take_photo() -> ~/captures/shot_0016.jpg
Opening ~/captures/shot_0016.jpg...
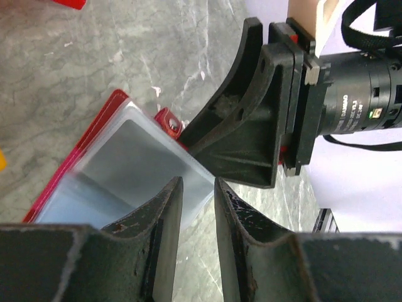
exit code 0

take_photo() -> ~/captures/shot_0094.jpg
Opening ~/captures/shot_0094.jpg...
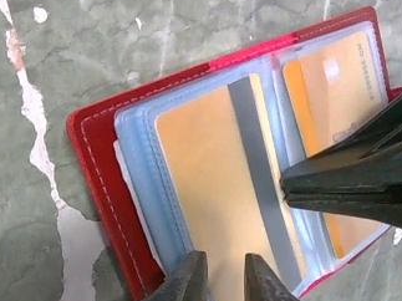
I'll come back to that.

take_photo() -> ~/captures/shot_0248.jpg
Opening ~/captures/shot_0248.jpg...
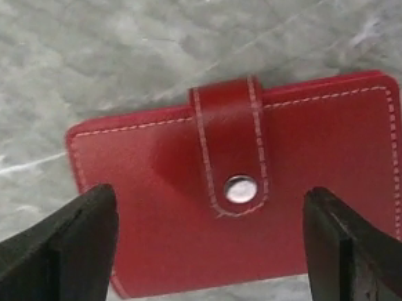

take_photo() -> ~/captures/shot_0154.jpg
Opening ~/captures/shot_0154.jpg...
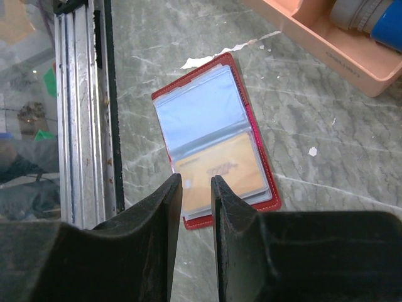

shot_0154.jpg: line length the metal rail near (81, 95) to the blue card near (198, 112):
20 cm
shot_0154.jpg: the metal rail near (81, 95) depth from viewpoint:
35 cm
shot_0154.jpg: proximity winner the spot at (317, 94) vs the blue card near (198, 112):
The spot at (317, 94)
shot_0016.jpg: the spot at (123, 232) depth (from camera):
7 cm
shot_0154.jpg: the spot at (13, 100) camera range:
49 cm
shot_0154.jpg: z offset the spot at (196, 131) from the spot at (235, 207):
16 cm
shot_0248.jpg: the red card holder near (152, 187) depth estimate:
18 cm
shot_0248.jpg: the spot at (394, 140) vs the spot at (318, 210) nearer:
The spot at (318, 210)
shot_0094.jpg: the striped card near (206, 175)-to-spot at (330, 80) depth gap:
4 cm
